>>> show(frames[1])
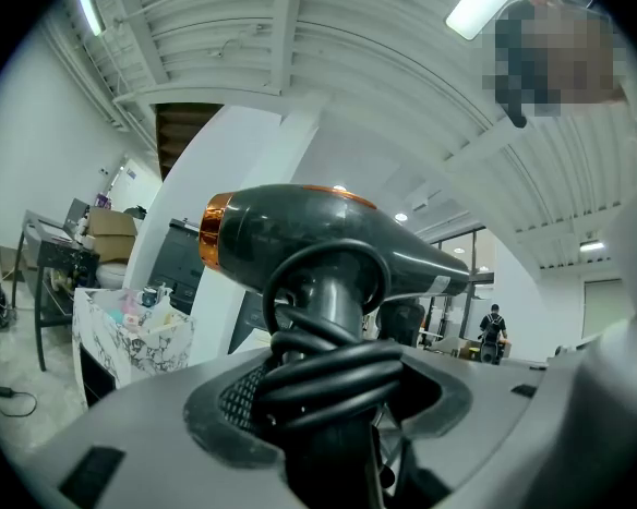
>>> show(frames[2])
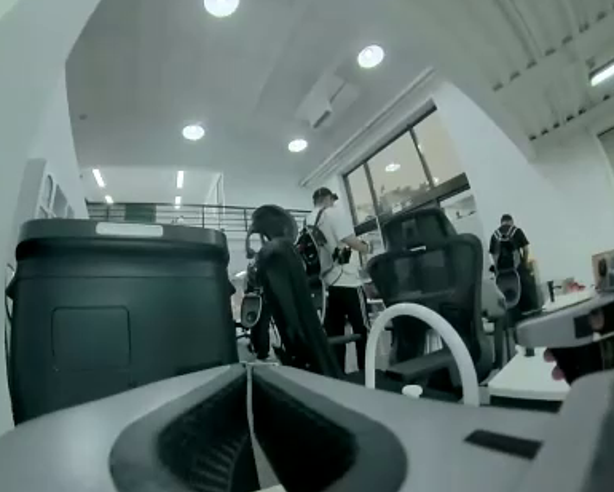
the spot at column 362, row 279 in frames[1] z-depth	10.2cm
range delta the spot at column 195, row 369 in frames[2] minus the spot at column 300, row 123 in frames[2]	-499.4cm
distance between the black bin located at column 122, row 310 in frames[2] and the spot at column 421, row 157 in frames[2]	595.0cm
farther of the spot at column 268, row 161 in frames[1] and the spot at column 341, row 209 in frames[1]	the spot at column 268, row 161 in frames[1]
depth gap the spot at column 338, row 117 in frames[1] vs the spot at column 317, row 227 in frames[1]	119.4cm
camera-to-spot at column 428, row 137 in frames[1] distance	130.0cm
